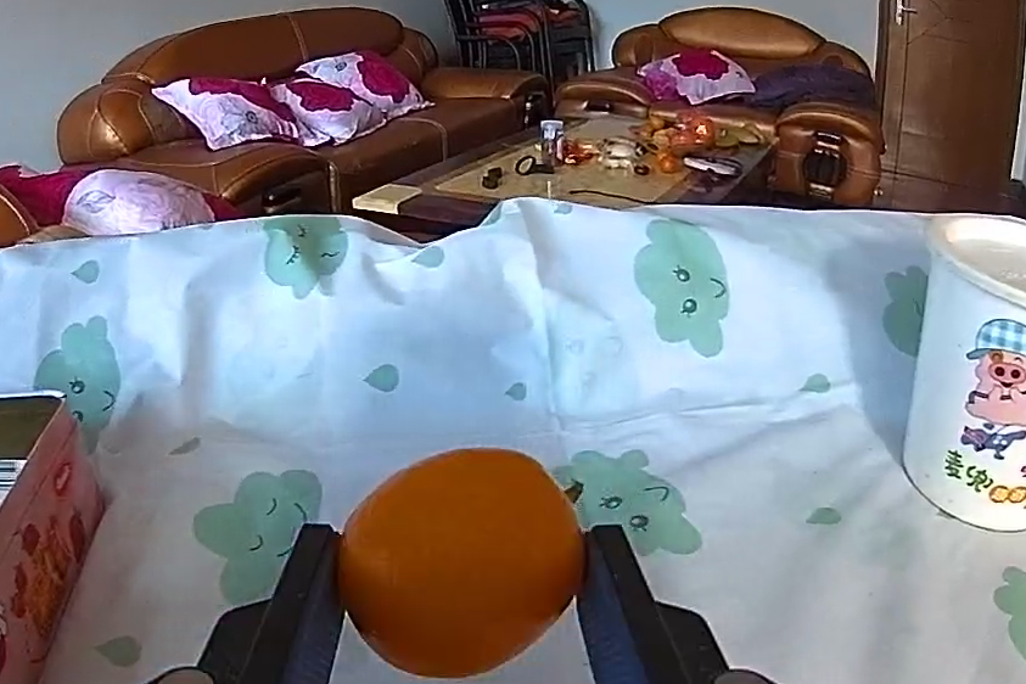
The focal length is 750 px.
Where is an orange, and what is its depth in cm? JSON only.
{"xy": [463, 549], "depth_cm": 10.9}
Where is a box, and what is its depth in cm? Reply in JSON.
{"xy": [10, 593], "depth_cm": 18.2}
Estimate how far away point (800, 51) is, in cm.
327.6
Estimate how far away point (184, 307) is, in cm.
31.7
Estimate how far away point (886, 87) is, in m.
3.50
